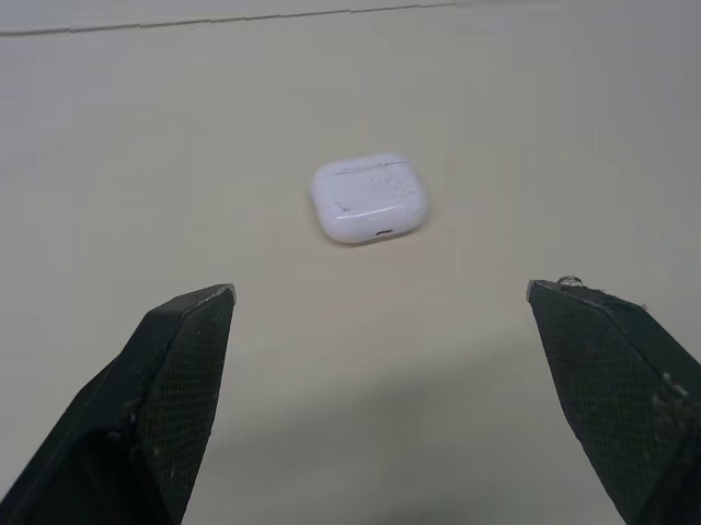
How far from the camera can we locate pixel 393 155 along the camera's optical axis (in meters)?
0.21

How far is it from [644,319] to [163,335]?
79 mm

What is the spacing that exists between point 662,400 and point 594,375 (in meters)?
0.01

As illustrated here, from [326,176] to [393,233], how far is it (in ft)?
0.14

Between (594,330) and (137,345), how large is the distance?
7.7 centimetres

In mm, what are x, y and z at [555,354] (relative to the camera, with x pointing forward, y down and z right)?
(88, 19, 42)

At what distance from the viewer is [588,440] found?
0.248 feet

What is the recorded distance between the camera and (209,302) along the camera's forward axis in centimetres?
8.4

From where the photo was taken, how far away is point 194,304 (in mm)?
79

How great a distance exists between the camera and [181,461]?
0.07 m

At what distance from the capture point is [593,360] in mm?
75

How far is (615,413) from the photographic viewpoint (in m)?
0.07

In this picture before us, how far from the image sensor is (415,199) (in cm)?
19.9

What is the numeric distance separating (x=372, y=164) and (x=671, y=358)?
16.2cm

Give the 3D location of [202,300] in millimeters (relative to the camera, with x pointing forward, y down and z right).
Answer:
(83, 7, -29)

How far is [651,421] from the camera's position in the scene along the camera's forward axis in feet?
0.20

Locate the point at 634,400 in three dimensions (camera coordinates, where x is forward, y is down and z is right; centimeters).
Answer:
(6.5, 2.1, 4.3)
